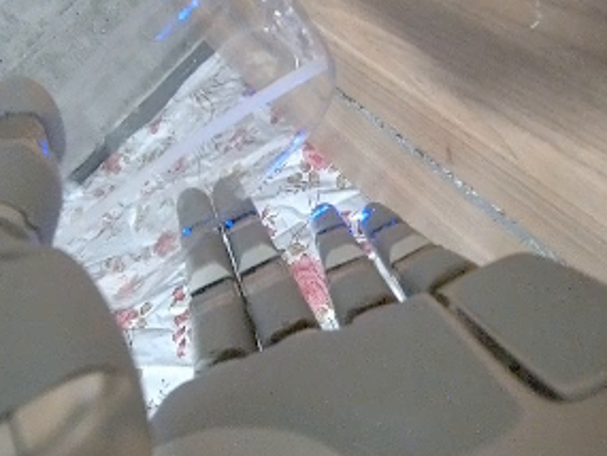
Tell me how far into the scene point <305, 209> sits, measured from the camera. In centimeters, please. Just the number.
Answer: 68.7
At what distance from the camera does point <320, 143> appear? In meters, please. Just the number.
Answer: 0.646
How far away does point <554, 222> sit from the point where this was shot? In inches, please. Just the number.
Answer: 10.0
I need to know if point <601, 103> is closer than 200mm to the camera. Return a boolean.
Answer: true
